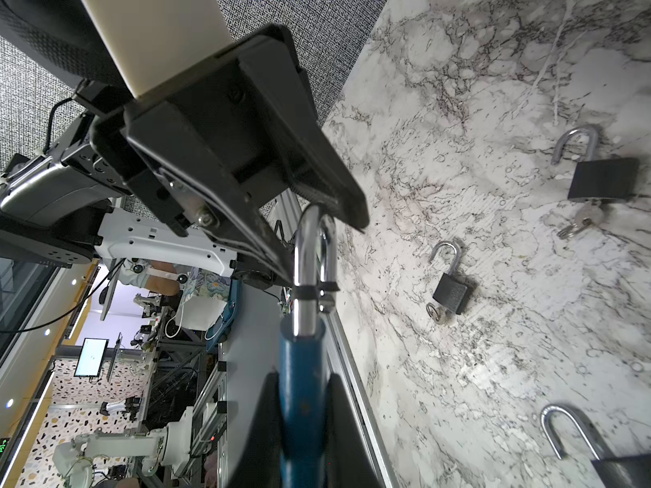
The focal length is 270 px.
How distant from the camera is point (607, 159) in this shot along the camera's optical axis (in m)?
0.21

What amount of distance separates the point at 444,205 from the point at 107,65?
31.8 centimetres

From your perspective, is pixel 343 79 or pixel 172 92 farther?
pixel 343 79

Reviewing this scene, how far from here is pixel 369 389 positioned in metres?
0.35

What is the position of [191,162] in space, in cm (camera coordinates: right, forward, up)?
(-4.6, 9.0, 2.6)

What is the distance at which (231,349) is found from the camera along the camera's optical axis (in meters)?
0.82

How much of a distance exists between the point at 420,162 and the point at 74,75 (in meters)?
0.35

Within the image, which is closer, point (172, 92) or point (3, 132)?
point (172, 92)

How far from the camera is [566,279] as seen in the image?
220mm

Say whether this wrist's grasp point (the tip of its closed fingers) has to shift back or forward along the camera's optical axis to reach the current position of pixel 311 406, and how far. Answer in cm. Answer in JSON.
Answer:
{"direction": "back", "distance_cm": 2.6}

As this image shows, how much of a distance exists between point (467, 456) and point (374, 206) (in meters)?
0.29

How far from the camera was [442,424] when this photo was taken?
272 mm

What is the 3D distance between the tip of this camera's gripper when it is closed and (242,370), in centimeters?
70.2

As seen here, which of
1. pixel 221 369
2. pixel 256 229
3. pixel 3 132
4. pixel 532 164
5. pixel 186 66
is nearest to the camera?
pixel 256 229

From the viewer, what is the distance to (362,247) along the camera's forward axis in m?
0.43

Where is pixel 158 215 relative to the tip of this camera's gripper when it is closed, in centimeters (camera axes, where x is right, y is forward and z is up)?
(-7.7, 3.6, 6.1)

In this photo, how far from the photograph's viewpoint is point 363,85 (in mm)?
528

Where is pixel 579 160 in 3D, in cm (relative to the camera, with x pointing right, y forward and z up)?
(20.3, 22.9, 6.3)

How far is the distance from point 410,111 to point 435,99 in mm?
42

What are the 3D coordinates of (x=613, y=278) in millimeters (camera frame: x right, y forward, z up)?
(196, 200, -22)

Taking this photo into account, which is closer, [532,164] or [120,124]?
[120,124]

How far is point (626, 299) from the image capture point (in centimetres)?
19.3

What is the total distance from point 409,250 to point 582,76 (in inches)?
8.30

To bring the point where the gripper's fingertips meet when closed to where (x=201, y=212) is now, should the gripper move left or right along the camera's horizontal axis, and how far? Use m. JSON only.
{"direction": "left", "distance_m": 0.052}

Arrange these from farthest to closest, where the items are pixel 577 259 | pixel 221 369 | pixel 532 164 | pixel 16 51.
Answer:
pixel 221 369 > pixel 16 51 > pixel 532 164 > pixel 577 259

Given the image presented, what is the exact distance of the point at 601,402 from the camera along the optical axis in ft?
0.63

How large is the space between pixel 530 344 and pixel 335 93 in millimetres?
630
